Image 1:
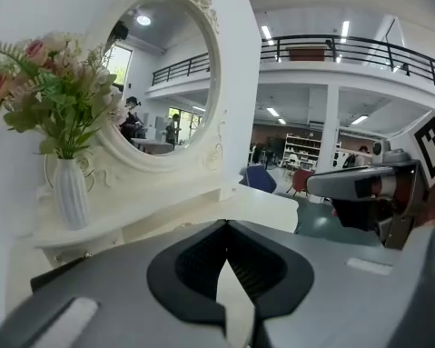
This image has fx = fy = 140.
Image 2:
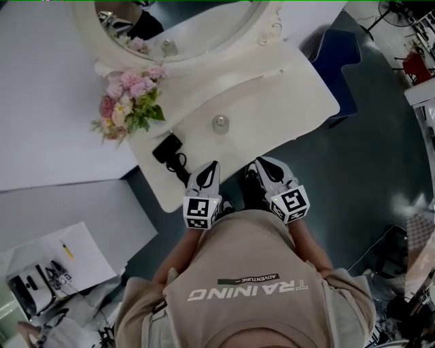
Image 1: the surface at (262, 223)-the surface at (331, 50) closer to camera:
surface at (262, 223)
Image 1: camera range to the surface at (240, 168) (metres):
1.10
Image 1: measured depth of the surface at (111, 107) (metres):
0.21
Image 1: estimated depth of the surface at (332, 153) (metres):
2.11
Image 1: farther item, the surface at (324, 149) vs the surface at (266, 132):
surface at (266, 132)
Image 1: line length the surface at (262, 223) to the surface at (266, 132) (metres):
4.98
